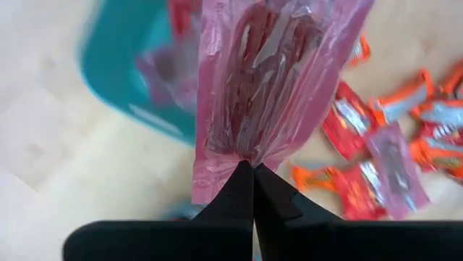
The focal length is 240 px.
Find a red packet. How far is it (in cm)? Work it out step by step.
Location: (349, 122)
Endpoints: (328, 137), (364, 104)
Apparent size = sqrt((364 - 328)^2 + (137 - 104)^2) = 49 px
Actual size ≈ 5.6 cm
Depth = focal length * actual size / apparent size = 240 * 5.6 / 49 = 27.4 cm
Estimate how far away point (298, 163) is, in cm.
27.8
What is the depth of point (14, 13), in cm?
24.1
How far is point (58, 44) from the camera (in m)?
0.247
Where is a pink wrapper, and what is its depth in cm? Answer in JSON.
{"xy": [402, 196], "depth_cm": 28.6}
